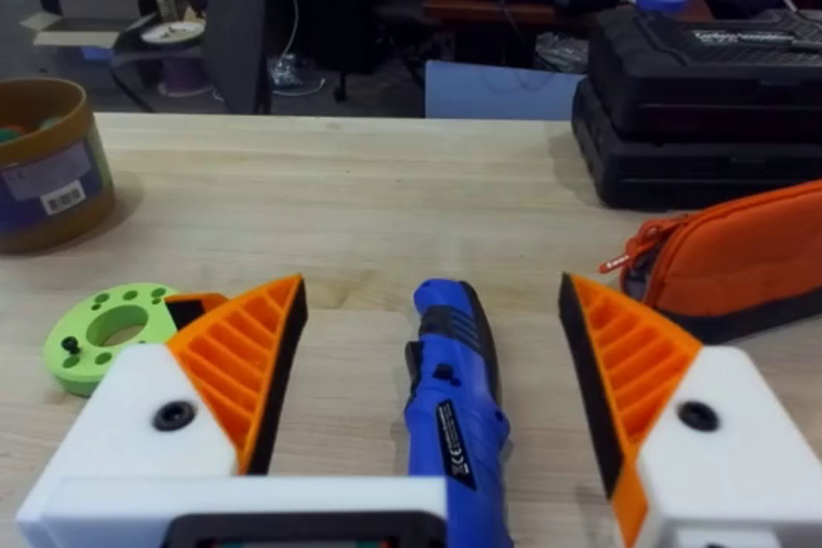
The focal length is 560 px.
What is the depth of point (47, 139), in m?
0.413
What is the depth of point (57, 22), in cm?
292.8
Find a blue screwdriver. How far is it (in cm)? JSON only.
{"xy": [454, 404], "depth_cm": 29.2}
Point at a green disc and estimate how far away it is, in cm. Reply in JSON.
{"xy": [110, 329], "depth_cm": 38.2}
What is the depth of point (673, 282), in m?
0.351
